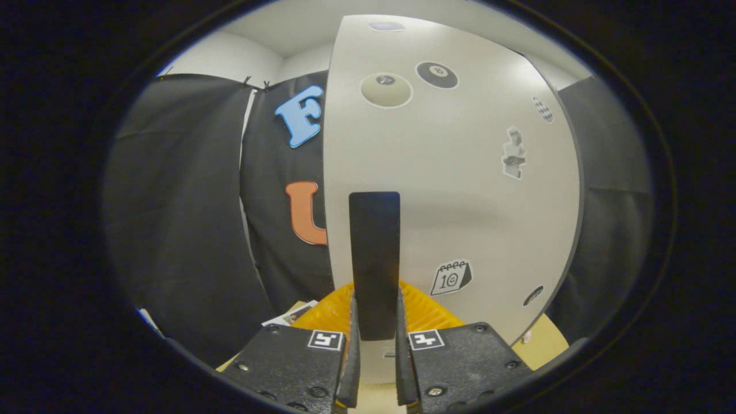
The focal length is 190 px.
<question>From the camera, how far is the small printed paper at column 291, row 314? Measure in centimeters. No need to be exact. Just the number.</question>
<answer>53</answer>
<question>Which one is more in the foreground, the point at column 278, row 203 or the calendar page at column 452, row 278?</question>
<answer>calendar page at column 452, row 278</answer>
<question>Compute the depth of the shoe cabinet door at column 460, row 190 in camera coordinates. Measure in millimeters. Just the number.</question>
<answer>151</answer>
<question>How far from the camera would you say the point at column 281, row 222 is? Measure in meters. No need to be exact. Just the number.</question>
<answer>0.84</answer>
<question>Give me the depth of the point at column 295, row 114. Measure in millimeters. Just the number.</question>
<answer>758</answer>
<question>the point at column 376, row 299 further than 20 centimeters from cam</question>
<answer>Nope</answer>
